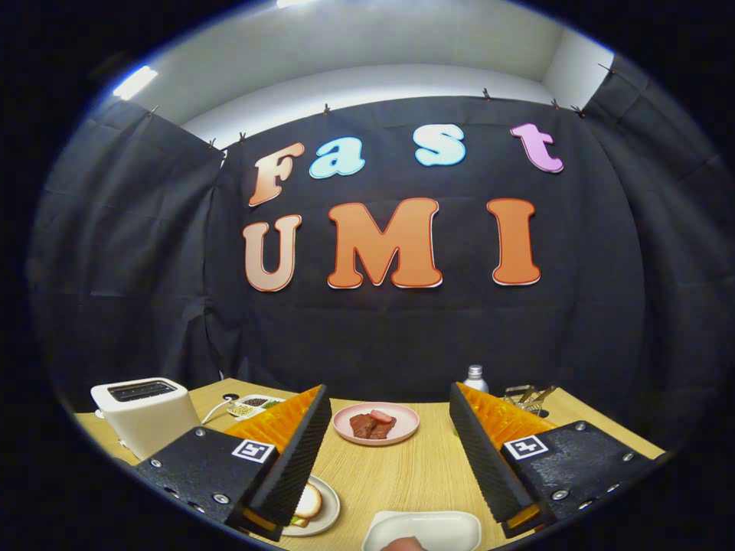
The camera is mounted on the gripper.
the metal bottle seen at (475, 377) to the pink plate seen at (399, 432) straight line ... 22 cm.
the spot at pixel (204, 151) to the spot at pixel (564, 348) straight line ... 205 cm.
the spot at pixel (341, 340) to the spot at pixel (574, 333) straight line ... 78 cm.
